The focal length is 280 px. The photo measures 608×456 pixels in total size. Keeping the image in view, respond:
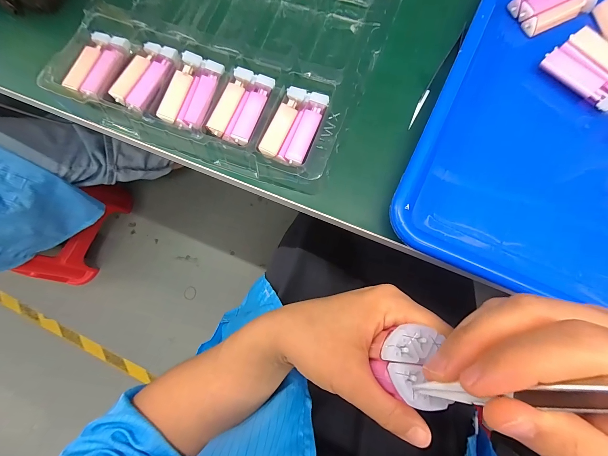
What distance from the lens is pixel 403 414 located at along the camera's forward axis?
0.152 meters

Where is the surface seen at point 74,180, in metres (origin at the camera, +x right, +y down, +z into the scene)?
(-0.591, -0.121, 0.721)

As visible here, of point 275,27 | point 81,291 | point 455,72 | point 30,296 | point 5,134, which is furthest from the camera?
point 30,296

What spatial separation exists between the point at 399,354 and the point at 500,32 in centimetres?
31.2

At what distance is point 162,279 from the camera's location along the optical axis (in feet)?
3.378

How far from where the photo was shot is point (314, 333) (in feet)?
0.548

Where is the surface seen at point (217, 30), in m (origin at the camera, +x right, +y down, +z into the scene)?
(-0.091, -0.209, 0.295)

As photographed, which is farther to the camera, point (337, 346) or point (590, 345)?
point (337, 346)

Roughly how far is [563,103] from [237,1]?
1.106ft

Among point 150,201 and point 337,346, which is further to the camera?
point 150,201

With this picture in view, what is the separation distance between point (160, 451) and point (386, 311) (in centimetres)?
19.7

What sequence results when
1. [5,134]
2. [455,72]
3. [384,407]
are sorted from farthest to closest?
[5,134], [455,72], [384,407]

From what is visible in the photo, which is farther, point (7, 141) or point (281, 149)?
point (7, 141)

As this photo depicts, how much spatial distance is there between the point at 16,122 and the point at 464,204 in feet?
2.750

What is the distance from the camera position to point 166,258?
1.037 meters

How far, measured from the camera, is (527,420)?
96 mm

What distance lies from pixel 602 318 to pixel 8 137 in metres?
0.916

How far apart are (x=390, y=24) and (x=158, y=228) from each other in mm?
1050

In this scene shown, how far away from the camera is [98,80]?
0.268 meters

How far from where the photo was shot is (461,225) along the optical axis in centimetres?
23.2

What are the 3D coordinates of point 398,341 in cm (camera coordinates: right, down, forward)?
(4.9, 5.9, 14.5)

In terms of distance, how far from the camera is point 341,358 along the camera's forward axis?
0.512 ft

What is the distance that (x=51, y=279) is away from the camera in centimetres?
102.0
